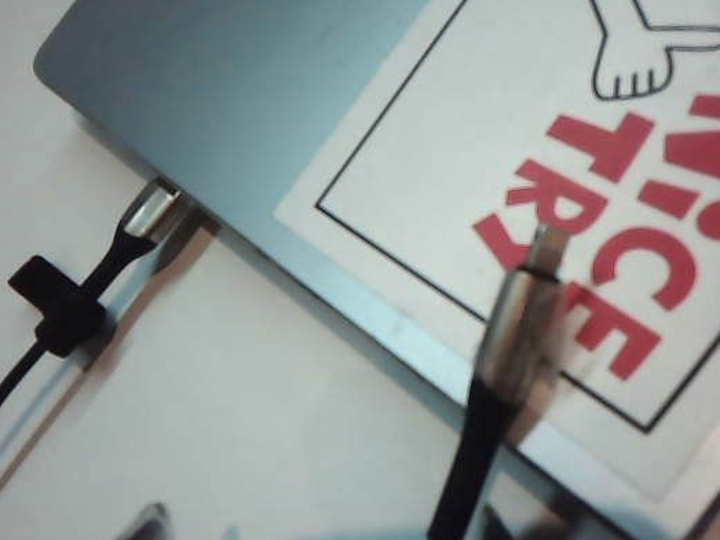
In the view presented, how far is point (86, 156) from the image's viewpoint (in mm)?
217

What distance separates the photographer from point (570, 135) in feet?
0.354

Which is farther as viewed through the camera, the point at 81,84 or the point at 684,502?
the point at 81,84

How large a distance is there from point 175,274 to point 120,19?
8.3cm

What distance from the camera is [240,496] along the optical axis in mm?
138

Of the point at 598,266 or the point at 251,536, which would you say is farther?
the point at 251,536

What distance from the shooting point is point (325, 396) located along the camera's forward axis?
0.137 meters

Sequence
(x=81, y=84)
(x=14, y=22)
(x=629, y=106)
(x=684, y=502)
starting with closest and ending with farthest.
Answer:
(x=684, y=502), (x=629, y=106), (x=81, y=84), (x=14, y=22)

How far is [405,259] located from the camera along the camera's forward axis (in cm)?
11.4

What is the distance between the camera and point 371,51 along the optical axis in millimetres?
139

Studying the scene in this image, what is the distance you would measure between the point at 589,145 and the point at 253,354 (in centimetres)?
8.9

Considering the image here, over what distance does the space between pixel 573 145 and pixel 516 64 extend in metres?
0.022

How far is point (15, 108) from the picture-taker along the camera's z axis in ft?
0.825

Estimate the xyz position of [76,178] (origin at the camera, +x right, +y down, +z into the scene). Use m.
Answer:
(-0.095, -0.031, 0.215)

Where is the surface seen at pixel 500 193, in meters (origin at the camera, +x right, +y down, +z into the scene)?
(0.025, -0.013, 0.110)

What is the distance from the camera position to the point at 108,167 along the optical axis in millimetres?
209

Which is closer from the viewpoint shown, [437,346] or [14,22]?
[437,346]

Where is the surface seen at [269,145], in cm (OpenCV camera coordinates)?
(-2.1, -2.8, 14.3)

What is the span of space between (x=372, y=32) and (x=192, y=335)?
8.7 centimetres

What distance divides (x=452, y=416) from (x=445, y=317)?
27 millimetres

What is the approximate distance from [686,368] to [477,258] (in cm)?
3.7

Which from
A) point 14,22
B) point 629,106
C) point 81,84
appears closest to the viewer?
point 629,106

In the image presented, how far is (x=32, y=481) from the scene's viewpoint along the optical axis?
17.0 centimetres
